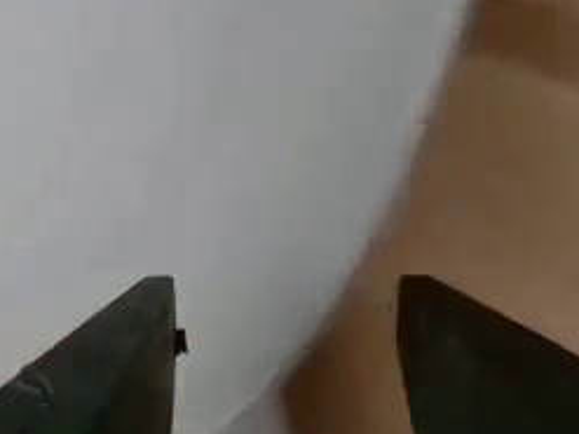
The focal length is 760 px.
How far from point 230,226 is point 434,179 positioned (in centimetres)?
3.7

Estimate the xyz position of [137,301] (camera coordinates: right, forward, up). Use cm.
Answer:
(-1.9, 9.3, -1.0)

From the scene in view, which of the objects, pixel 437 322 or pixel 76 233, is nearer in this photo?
pixel 437 322

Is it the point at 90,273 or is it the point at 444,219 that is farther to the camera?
the point at 90,273

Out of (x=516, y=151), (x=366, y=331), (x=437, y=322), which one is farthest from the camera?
(x=366, y=331)

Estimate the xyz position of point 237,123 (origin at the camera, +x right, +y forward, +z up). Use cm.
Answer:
(-0.9, 13.2, 1.6)

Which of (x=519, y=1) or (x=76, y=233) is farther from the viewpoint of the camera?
(x=76, y=233)

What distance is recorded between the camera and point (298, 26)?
0.124m

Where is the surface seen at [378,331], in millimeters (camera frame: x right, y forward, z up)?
(16, 141, -21)

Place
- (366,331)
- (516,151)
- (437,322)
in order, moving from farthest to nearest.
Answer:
(366,331) → (516,151) → (437,322)

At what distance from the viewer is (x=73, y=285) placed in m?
0.156

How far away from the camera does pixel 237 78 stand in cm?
13.0

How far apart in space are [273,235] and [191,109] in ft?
0.089

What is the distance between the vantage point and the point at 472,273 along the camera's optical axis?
12.7 centimetres

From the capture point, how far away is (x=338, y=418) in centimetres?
15.1

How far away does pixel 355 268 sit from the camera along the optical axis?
135mm

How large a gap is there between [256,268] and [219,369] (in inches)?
0.87

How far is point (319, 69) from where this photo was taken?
4.88 inches

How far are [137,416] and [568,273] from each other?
0.072 m

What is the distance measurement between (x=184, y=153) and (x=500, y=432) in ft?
0.260

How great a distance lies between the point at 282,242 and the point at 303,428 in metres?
0.045

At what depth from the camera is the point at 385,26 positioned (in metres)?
0.118

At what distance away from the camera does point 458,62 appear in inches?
4.65
